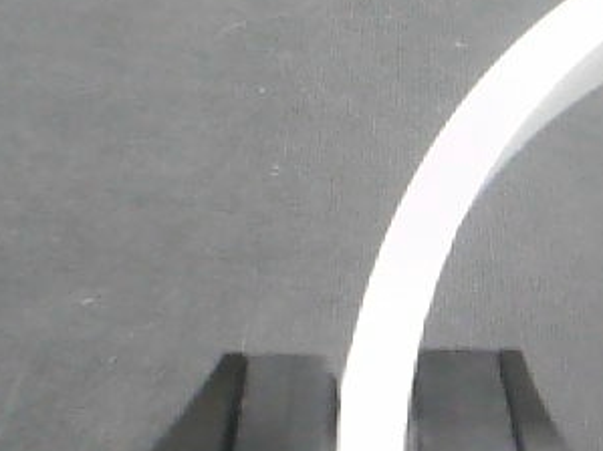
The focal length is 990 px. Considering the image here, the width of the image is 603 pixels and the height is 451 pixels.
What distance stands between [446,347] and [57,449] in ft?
0.559

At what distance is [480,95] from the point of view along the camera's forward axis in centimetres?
13.7

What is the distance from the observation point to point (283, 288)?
0.473 m

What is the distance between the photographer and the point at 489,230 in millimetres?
515

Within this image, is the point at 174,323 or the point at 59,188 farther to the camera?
the point at 59,188

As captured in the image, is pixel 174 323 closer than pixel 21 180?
Yes

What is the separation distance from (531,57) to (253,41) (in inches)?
19.71

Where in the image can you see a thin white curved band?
(575,39)

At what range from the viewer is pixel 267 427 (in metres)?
0.098

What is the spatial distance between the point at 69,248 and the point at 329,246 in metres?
0.124

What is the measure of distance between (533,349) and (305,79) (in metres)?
0.226

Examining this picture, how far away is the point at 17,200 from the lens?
1.656 feet

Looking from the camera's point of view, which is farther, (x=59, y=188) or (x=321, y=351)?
(x=59, y=188)

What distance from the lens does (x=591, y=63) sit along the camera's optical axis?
0.467 feet

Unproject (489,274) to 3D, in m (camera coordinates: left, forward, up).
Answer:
(-0.092, 0.491, -0.024)

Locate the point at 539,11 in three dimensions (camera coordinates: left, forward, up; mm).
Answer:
(-166, 683, 150)

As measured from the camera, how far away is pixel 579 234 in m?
0.518

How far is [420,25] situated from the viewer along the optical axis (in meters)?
0.655
